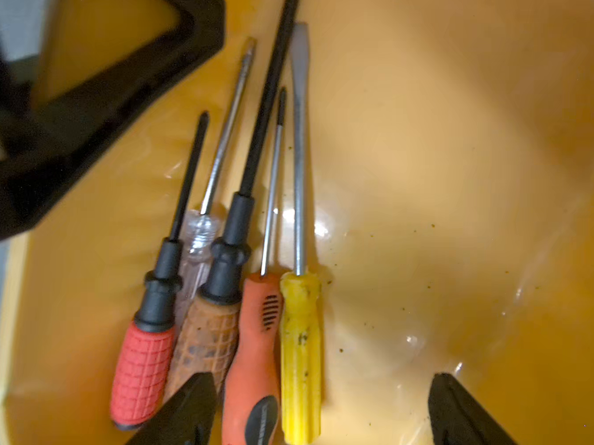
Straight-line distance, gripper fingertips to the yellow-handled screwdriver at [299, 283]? about 3.7 cm
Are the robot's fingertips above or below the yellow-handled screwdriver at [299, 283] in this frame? below
